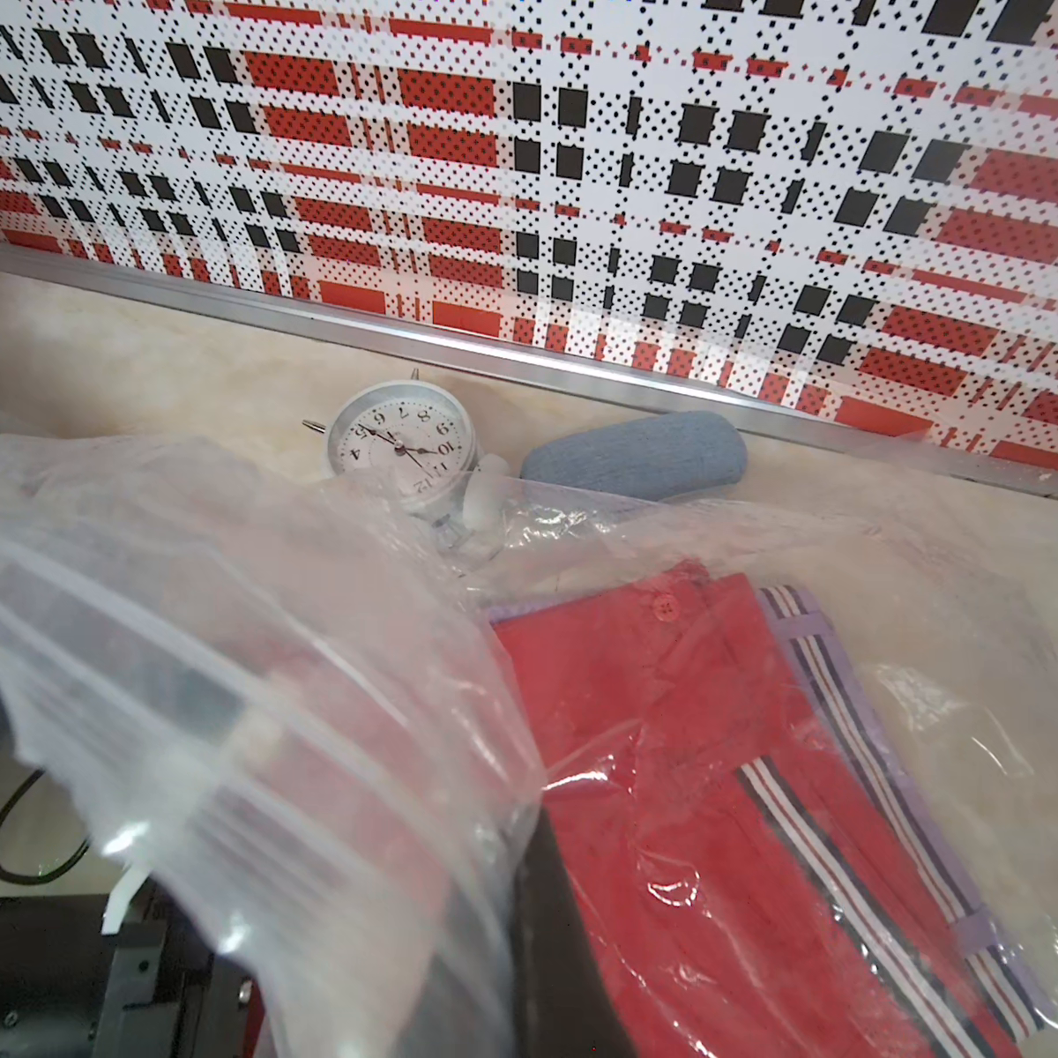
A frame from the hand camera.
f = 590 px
For the clock, is its width over 4 centimeters? Write 1 for yes and 0 for no.
Answer:
1
Tell me the distance from the viewpoint to the blue-grey cloth at (659, 457). (in centimeters) Leave out the unit.
Answer:
45.7
length the clock please
(in centimeters) Leave out the unit.
Answer:
10.4
